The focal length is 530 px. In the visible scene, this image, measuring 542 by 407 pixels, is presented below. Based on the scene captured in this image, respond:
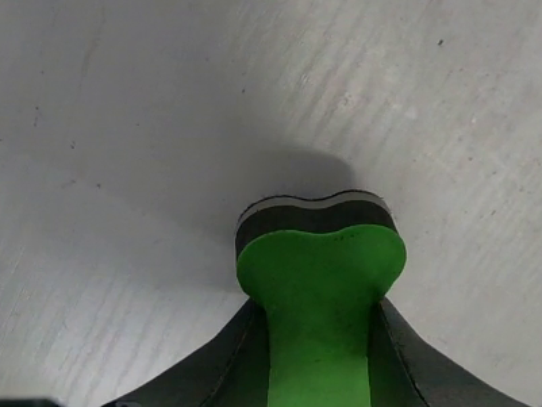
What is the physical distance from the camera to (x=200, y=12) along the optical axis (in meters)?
0.123

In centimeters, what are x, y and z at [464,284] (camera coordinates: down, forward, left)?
(2.6, 16.7, -6.3)

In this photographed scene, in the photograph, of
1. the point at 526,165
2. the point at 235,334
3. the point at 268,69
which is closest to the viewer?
the point at 235,334

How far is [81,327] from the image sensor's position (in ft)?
0.502

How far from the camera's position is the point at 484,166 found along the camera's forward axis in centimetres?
15.0

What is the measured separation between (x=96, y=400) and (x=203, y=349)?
0.083 meters

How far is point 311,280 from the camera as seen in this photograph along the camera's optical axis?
123 millimetres

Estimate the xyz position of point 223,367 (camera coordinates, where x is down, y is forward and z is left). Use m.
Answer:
(0.028, 0.092, 0.008)

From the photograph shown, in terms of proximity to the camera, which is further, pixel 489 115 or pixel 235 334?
pixel 489 115

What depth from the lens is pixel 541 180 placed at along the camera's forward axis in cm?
15.4

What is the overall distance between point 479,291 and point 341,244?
7.7 cm

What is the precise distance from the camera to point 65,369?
0.159 meters

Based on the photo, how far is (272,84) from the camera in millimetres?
132

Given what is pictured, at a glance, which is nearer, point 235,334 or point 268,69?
point 235,334

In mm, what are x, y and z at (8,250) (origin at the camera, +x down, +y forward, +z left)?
(12, 141, 66)

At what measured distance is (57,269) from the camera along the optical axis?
0.145 meters

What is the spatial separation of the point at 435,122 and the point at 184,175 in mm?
68

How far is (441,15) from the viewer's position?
13.0 centimetres

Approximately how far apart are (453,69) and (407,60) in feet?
0.044

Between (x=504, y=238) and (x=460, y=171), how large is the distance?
31 millimetres

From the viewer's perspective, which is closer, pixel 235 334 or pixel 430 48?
pixel 235 334

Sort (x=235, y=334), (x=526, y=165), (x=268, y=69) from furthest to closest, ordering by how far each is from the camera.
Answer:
(x=526, y=165) > (x=268, y=69) > (x=235, y=334)
